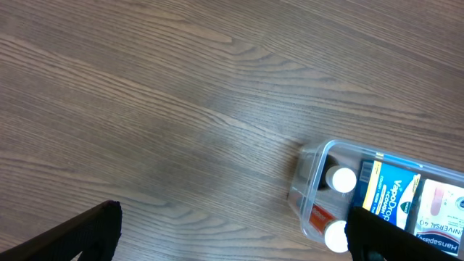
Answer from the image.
To be in the horizontal centre of the wrist-camera image, the white cap at column 341, row 176 would need to be nudged to the left.
The move from the white cap at column 341, row 176 to the container at column 346, row 156 in camera left/right, up/down and forward/back is 66 mm right, 10 mm up and 123 mm forward.
